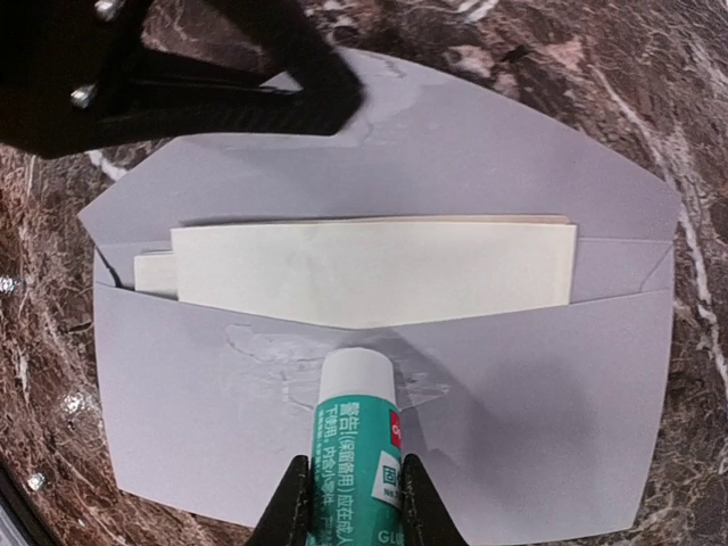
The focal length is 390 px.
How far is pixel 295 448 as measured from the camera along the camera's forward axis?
0.406 feet

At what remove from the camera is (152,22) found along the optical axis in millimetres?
135

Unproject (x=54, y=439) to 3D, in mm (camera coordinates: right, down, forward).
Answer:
(-157, 87, 150)

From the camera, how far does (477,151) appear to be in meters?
0.10

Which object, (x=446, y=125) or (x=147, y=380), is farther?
(x=147, y=380)

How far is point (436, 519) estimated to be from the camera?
0.204 feet

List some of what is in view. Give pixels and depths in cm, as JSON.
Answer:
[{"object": "envelope", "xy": [546, 421], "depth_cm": 11.2}, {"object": "glue stick", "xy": [358, 427], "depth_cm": 8.6}, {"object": "tucked-in letter", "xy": [375, 273], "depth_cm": 11.7}]

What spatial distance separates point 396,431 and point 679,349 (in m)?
0.11

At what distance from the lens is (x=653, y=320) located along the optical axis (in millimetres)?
104

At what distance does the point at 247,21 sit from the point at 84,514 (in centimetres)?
23.6

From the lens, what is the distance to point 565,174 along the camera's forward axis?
4.15 inches

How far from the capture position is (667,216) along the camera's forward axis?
103mm

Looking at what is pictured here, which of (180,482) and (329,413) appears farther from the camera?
(180,482)

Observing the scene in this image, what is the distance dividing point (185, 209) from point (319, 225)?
0.05m

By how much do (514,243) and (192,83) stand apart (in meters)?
0.10

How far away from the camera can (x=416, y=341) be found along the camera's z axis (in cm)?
11.7

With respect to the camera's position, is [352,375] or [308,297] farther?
[308,297]

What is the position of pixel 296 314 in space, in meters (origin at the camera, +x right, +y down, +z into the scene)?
(-0.018, 0.013, 0.122)
